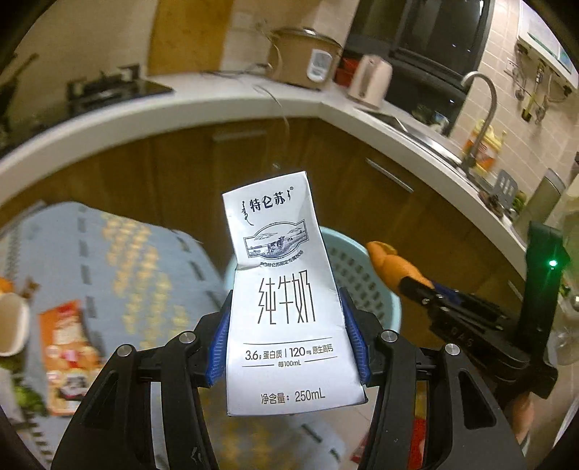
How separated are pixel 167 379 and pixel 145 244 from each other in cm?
20.6

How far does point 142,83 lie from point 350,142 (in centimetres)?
59.3

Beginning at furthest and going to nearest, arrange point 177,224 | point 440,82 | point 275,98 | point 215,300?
1. point 440,82
2. point 177,224
3. point 275,98
4. point 215,300

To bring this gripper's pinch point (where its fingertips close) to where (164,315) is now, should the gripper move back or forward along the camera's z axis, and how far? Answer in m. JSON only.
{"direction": "forward", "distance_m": 0.041}

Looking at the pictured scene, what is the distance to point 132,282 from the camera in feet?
0.586

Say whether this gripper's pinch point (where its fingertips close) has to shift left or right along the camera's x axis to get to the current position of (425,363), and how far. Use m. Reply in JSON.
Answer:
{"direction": "right", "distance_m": 0.051}

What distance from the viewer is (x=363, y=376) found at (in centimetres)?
6.7

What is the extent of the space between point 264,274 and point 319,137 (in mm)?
594

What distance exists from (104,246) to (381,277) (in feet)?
1.017

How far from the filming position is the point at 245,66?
80.4 centimetres

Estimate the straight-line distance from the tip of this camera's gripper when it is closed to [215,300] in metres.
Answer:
0.104

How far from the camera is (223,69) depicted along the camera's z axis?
2.424 ft

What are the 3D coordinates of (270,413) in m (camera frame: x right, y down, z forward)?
(-0.007, 0.065, 0.065)

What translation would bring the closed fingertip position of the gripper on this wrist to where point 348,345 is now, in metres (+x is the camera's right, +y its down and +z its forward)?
(0.025, 0.010, -0.046)

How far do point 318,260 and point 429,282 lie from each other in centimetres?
14.2

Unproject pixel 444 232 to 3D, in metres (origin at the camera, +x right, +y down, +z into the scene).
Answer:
(0.381, -0.019, 0.453)

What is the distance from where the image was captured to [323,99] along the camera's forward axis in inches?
22.58

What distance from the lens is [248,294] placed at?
0.110 meters

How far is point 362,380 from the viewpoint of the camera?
68 mm

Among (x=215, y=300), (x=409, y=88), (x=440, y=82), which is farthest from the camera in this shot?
(x=409, y=88)

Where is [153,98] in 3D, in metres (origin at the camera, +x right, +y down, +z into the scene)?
(-0.249, -0.260, 0.290)

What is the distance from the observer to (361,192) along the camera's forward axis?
1.929 ft

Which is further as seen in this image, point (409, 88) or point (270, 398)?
point (409, 88)

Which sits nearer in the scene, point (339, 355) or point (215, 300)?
point (339, 355)

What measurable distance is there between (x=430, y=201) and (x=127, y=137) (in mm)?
633

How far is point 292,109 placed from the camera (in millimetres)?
486
